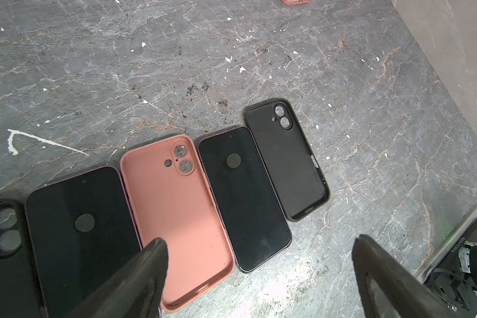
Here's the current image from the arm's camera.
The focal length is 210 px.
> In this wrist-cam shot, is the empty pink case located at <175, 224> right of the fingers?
No
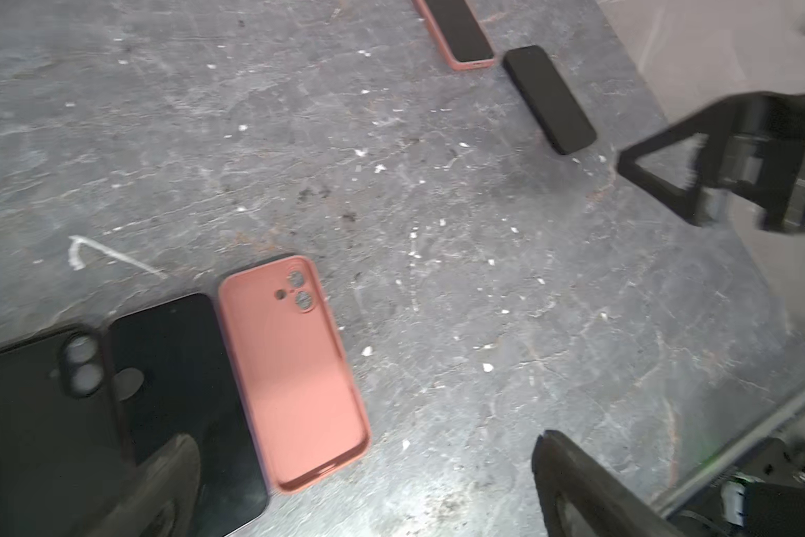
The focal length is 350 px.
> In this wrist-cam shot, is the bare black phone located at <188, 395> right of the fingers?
No
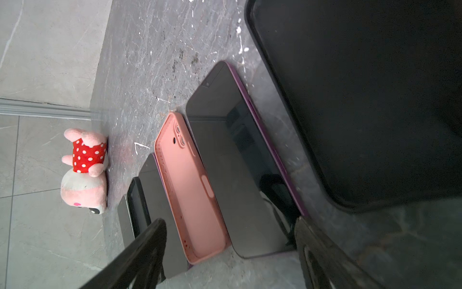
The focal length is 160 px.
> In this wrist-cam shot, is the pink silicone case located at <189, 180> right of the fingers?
No
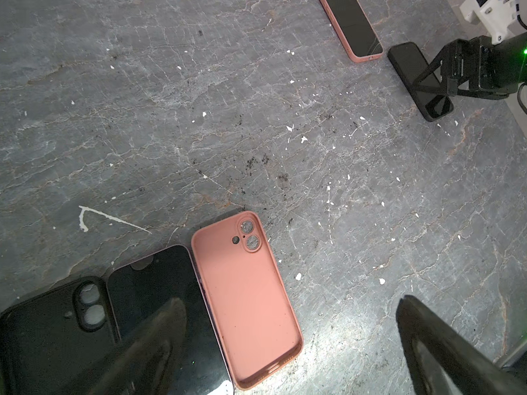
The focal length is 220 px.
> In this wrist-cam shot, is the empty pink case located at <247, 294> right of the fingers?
No
